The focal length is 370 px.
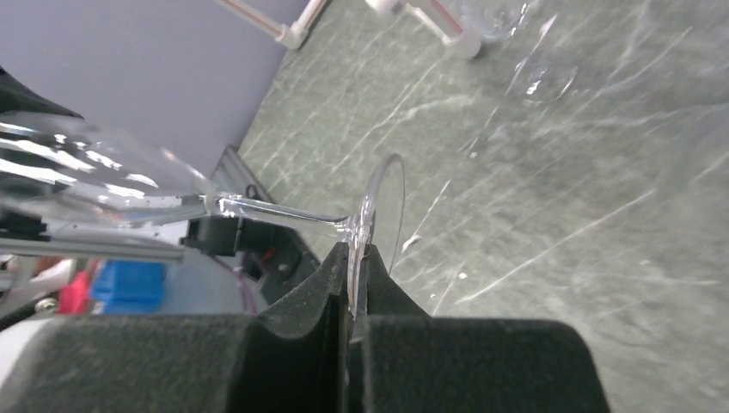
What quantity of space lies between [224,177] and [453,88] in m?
0.563

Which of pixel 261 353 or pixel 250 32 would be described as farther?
pixel 250 32

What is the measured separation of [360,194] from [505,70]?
0.834ft

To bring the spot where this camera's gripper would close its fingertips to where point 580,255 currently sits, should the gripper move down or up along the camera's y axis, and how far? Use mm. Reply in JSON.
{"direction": "down", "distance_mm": 30}

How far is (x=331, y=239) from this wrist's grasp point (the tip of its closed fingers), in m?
0.431

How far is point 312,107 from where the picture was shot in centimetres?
67.5

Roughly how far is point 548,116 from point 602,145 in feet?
0.211

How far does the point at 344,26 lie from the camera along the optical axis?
2.171ft

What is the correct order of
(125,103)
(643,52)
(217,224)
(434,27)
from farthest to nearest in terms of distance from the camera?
(125,103), (217,224), (434,27), (643,52)

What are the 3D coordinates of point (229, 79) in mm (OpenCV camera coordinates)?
(-292, -258, 767)

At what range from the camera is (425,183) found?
483 millimetres

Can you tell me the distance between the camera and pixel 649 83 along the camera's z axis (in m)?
0.341

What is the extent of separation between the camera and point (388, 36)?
0.583 m

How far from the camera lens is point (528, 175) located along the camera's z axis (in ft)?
1.309

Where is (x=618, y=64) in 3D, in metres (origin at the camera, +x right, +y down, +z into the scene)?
(0.242, -0.137, 0.362)

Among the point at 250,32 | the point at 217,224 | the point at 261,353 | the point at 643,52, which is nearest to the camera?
the point at 261,353

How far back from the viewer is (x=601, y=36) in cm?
37.7

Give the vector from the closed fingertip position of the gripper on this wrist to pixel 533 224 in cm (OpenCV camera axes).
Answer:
(17.4, 0.1, 23.6)

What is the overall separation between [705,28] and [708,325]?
0.823 ft

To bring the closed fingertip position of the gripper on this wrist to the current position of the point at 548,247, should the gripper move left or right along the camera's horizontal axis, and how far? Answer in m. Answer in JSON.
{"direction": "right", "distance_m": 0.183}

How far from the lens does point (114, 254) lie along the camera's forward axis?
78.9 cm

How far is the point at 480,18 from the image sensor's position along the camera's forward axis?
1.562 feet

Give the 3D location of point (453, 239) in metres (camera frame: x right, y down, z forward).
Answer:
(0.097, 0.041, 0.441)

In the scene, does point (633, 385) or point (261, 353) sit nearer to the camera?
point (261, 353)

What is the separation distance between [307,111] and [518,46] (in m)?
0.383

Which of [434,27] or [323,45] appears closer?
[434,27]

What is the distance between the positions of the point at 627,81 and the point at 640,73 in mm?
11
